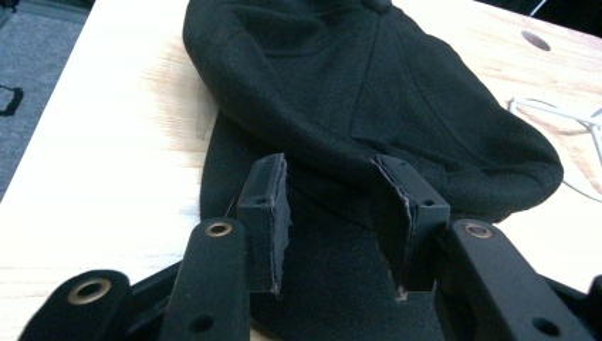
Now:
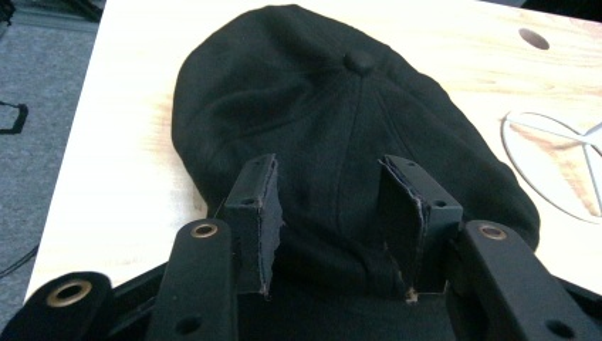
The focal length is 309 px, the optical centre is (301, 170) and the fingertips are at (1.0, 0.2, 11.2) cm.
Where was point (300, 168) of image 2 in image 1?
[312, 96]
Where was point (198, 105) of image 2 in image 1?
[214, 4]
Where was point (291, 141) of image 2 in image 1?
[304, 72]
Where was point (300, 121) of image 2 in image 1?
[313, 56]
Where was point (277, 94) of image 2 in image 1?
[294, 22]
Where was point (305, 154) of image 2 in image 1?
[319, 83]
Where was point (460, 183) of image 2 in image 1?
[476, 132]
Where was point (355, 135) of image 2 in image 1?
[371, 71]
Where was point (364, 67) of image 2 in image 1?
[382, 4]
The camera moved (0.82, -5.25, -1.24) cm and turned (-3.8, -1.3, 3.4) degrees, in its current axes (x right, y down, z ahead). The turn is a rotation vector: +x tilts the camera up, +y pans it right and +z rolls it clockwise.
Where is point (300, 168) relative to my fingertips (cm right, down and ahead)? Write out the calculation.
Match in image 1: (312, 96)
Lens distortion: small
With the camera's turn undone = (312, 96) rotated by (3.8, 1.3, -3.4) degrees = (314, 73)
Parallax in y = 73 − 168 = -95 px
Pixels from centre = 73 − 170 = -97 px
Depth = (focal length × move down − pixels from centre × move ahead) ÷ parallax = (309 × (-5.25) − (-97) × (-1.24)) ÷ (-95) = (-1622.25 − 120.28) ÷ (-95) = -1742.53 ÷ (-95) = 18.3 cm
Right of the camera = (x − centre x) × depth ÷ focal length = (300 − 301) × 18.3 ÷ 309 = -0.1 cm
Down from the camera = (y − centre y) × depth ÷ focal length = (168 − 170) × 18.3 ÷ 309 = -0.1 cm
Offset = (right, down, depth) − fingertips = (-0.1, -0.1, 18.3) − (1.0, 0.2, 11.2) = (-1.1, -0.3, 7.1) cm
Is that point where the fingertips would close? no
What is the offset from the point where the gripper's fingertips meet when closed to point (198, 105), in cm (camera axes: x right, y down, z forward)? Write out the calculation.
Match in image 1: (214, 4)
Lens distortion: small
With the camera's turn undone = (214, 4) rotated by (3.8, 1.3, -3.4) degrees = (208, -17)
Parallax in y = -17 − 105 = -122 px
Pixels from centre = -17 − 170 = -187 px
Depth = (focal length × move down − pixels from centre × move ahead) ÷ parallax = (309 × (-5.25) − (-187) × (-1.24)) ÷ (-122) = (-1622.25 − 231.88) ÷ (-122) = -1854.13 ÷ (-122) = 15.2 cm
Right of the camera = (x − centre x) × depth ÷ focal length = (198 − 301) × 15.2 ÷ 309 = -5.1 cm
Down from the camera = (y − centre y) × depth ÷ focal length = (105 − 170) × 15.2 ÷ 309 = -3.2 cm
Offset = (right, down, depth) − fingertips = (-5.1, -3.2, 15.2) − (1.0, 0.2, 11.2) = (-6.1, -3.4, 4.0) cm
Is that point where the fingertips would close? no
